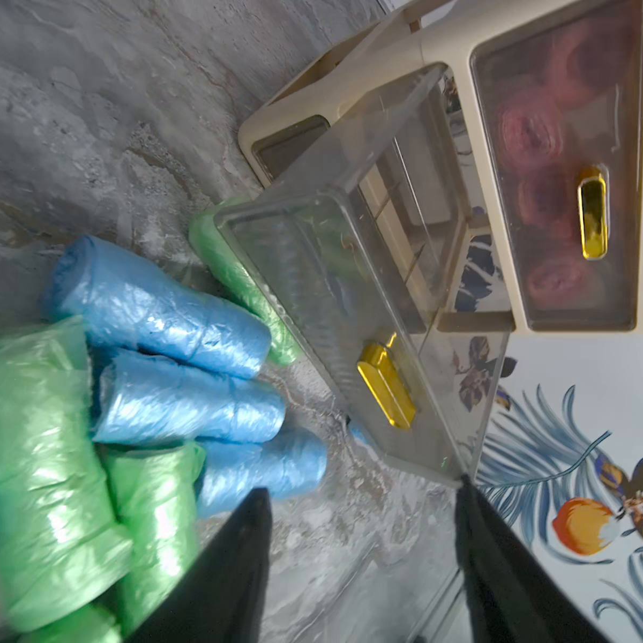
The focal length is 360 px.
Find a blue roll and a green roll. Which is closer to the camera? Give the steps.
Blue roll: at (140, 311), depth ≈ 16.0 cm
Green roll: at (15, 376), depth ≈ 12.6 cm
Depths: 12.6 < 16.0
Closer: green roll
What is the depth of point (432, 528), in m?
0.499
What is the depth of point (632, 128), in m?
0.157
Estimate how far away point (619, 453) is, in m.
0.528
